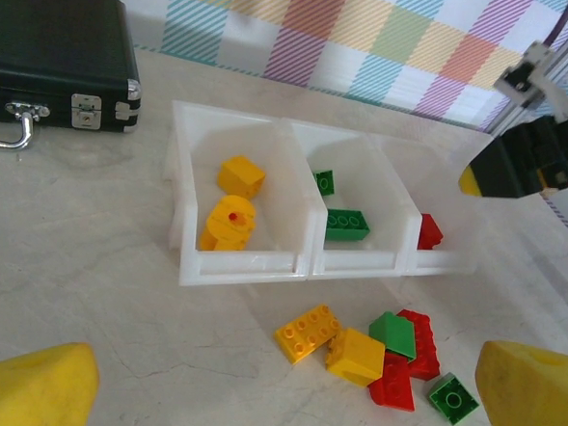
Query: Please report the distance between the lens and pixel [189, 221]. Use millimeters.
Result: ~301 millimeters
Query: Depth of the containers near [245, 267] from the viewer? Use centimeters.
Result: ~33 centimeters
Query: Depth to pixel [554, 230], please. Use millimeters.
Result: ~694 millimeters
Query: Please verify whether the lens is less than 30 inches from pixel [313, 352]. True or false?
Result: true
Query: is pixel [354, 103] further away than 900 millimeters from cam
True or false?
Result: false
